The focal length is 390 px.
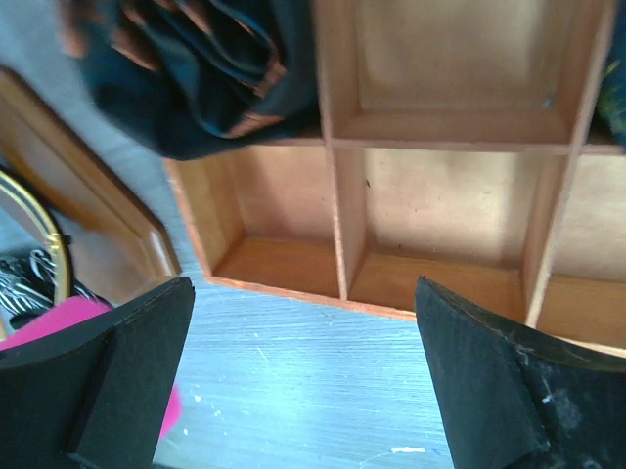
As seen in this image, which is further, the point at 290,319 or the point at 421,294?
the point at 290,319

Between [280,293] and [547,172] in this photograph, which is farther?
[280,293]

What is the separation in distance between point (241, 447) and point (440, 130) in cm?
45.6

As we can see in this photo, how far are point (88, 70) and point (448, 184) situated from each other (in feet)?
0.55

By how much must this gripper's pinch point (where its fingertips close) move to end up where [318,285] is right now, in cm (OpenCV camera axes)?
(0.8, 0.8, 5.9)

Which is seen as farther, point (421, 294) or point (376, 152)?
point (376, 152)

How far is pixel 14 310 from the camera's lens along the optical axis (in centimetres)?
41.8

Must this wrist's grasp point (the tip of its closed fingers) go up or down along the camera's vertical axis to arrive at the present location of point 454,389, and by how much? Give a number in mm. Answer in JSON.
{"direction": "down", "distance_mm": 25}

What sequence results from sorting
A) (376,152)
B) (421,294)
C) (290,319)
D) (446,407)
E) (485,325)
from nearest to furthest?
(485,325) → (446,407) → (421,294) → (376,152) → (290,319)

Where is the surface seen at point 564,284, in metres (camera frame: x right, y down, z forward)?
(0.128, 0.023, 0.190)

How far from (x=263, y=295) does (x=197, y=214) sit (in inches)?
4.02

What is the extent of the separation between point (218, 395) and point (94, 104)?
340mm

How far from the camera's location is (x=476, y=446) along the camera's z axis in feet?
0.31

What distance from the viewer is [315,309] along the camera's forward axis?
0.28 metres

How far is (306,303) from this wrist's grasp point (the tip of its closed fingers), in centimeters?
13.3

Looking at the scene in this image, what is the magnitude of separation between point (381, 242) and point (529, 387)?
153 millimetres

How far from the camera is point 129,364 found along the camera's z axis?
0.320ft

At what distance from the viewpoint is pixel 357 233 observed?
0.664 feet

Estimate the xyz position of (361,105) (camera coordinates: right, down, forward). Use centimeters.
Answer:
(2.5, -6.3, 18.0)

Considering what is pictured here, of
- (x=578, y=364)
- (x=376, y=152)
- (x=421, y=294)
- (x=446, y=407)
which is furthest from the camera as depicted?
(x=376, y=152)

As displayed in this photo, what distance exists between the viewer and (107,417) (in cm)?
8.7

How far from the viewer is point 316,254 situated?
0.23 m

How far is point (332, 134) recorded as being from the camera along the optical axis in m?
0.15

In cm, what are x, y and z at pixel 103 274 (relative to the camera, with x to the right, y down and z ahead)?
(-18.0, 3.1, 33.5)

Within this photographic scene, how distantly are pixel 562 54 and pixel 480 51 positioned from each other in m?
0.03

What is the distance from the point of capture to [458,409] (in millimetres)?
106

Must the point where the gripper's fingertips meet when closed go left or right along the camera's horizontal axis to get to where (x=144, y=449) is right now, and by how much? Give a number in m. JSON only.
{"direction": "left", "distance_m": 0.044}
